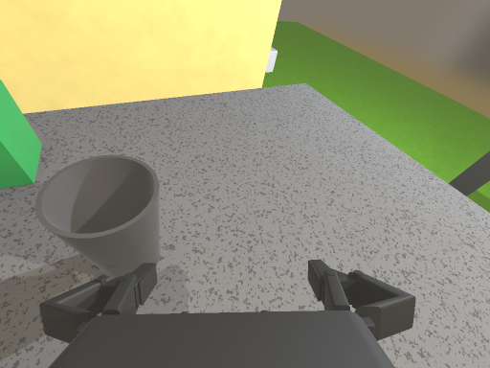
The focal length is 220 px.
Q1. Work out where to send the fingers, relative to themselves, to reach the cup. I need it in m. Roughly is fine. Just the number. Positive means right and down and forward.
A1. (-0.12, -0.03, +0.06)

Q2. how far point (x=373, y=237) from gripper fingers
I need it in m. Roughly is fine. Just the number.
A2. 0.24

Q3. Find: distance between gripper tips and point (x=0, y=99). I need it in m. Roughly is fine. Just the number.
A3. 0.31

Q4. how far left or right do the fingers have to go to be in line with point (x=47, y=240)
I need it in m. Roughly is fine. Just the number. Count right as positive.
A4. -0.20

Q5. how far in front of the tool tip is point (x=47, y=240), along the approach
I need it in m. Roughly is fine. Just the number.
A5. 0.08

